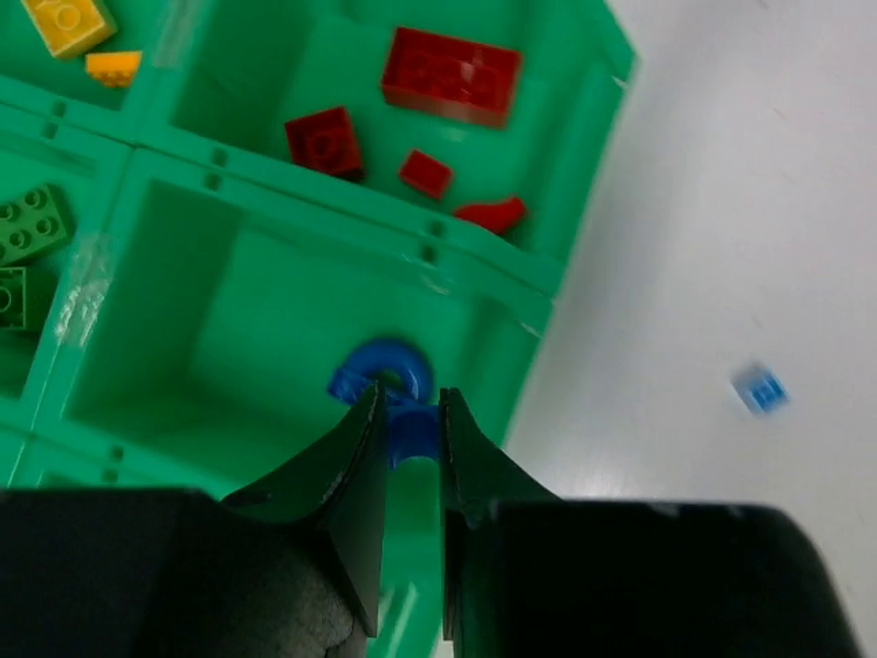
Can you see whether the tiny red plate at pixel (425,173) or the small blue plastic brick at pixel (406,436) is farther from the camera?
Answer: The tiny red plate.
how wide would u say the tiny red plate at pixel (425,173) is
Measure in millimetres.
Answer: About 25 mm.
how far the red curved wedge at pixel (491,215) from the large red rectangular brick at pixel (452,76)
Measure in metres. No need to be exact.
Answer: About 0.07 m.
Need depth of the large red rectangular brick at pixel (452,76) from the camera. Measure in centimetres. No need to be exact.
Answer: About 26 cm.
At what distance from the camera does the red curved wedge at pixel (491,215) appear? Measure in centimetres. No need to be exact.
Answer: About 26 cm.
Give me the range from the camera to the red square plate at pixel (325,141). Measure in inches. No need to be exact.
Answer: About 10 in.
